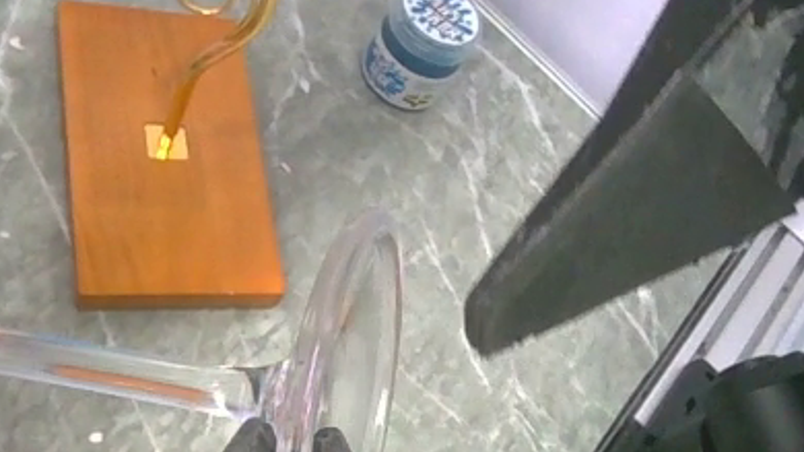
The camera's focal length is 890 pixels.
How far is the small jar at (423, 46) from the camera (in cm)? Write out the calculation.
Actual size ≈ 6.1 cm
Edge pixels: (384, 20), (458, 69)
Size in pixels = √((458 - 384)² + (69 - 20)²) = 89 px
Distance = focal length · actual size / size in pixels = 890 · 6.1 / 89 = 61.0 cm
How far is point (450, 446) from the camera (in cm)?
55.4
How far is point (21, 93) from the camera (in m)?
0.55
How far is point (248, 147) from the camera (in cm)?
57.0
